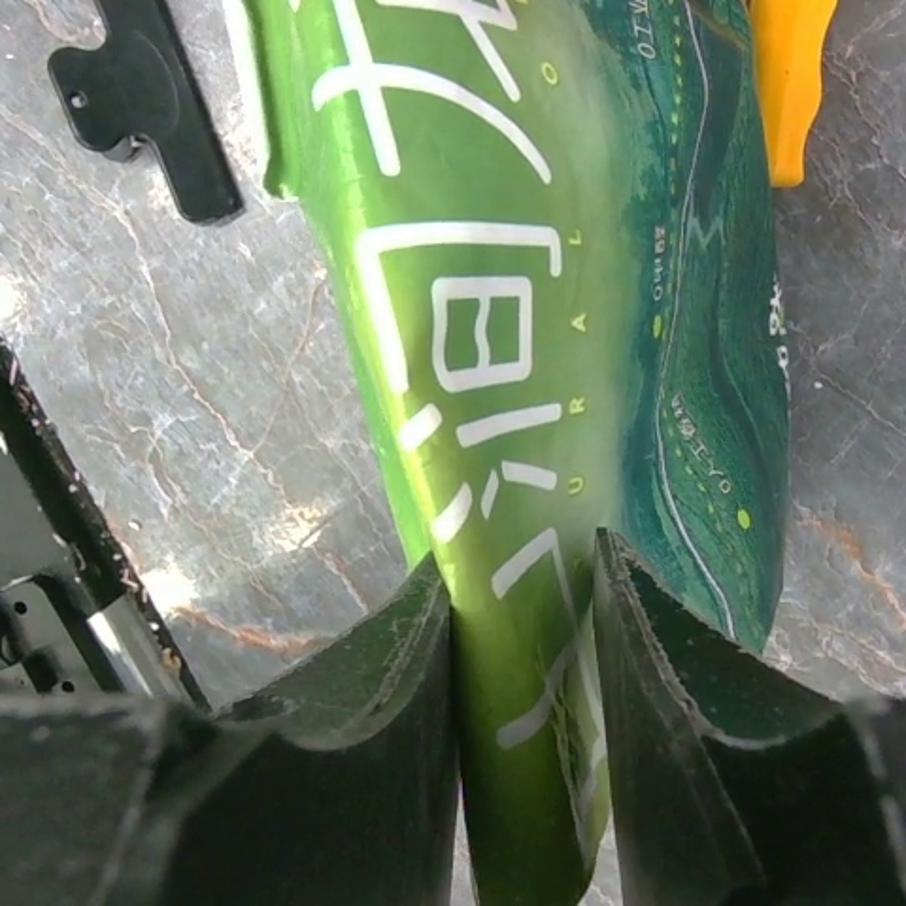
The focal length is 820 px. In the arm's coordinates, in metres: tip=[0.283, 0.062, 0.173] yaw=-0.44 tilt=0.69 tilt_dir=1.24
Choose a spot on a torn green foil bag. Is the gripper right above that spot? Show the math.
Torn green foil bag: pixel (516, 142)
Spot straight below the gripper: (533, 551)
Gap right in the image ≈ 0.000 m
Gap up in the image ≈ 0.068 m
Image right, in the arm's axes = (cos(yaw), sin(yaw)) = (cos(-0.44), sin(-0.44)) = (0.905, -0.426)
Image up, in the arm's axes = (-sin(yaw), cos(yaw)) = (0.426, 0.905)
Move = gap right × image right + gap up × image up = 0.000 × (0.905, -0.426) + 0.068 × (0.426, 0.905) = (0.029, 0.062) m
Target = tip + move = (0.283, 0.062) + (0.029, 0.062) = (0.312, 0.124) m
Length of the move = √(0.029² + 0.062²) = 0.068 m
Lined up (within 0.02 m)? 0.068 ≥ 0.02, so no
